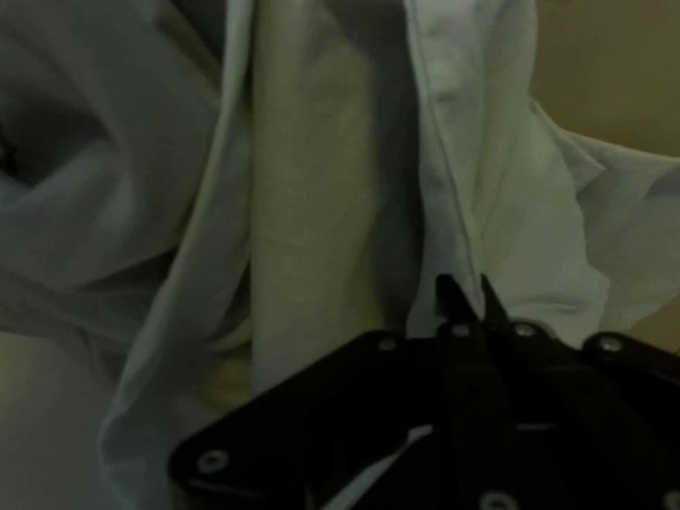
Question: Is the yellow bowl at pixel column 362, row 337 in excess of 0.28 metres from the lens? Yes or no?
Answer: I'd need a view that shows the yellow bowl, and this one doesn't.

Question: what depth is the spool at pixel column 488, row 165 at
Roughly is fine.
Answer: I don't see a spool.

Question: How far from the camera would you say the towel at pixel column 318, row 213 is? Roughly is fine.
Answer: 0.16 metres

